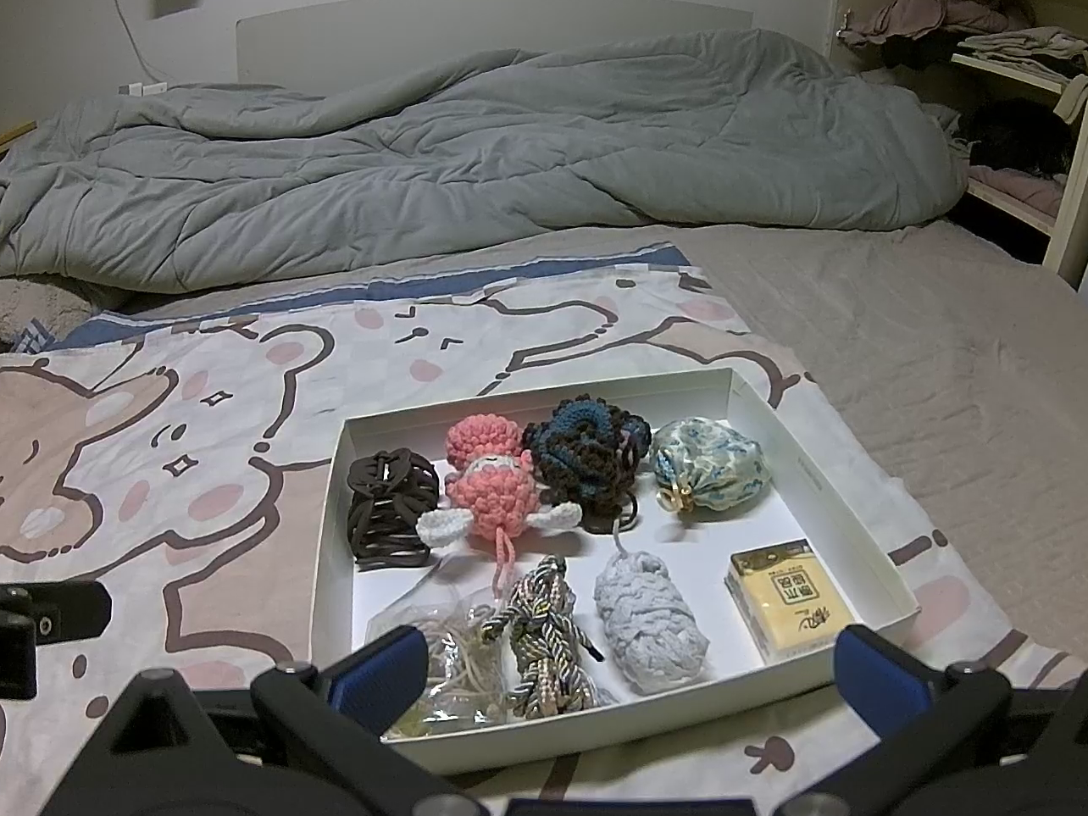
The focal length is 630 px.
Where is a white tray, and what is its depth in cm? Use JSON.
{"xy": [827, 497], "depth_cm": 40.4}
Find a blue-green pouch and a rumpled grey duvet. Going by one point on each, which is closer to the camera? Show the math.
Blue-green pouch: pixel (713, 463), depth ≈ 42.6 cm
Rumpled grey duvet: pixel (454, 158), depth ≈ 86.2 cm
Depths: 42.6 < 86.2
Closer: blue-green pouch
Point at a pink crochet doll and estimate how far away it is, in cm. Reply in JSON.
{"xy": [496, 493], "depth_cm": 38.5}
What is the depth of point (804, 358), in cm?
66.6
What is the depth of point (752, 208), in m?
0.957
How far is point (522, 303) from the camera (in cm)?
68.3
